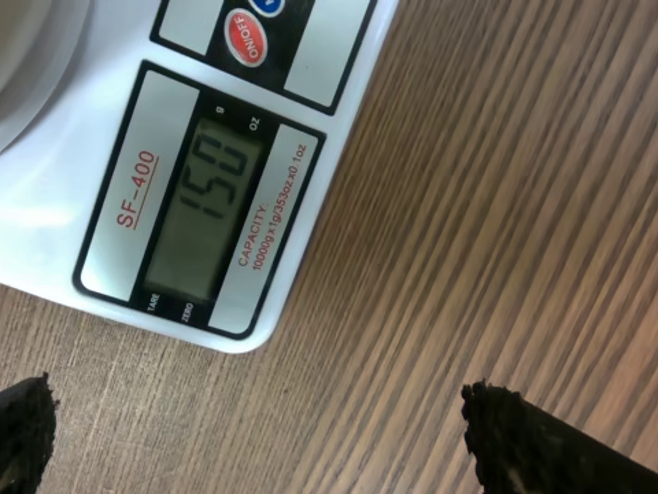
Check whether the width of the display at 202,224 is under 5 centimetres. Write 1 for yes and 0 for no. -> 1
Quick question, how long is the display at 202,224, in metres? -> 0.051
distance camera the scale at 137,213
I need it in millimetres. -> 127
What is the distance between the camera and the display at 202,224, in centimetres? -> 13.1
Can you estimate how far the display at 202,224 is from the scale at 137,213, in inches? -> 0.7
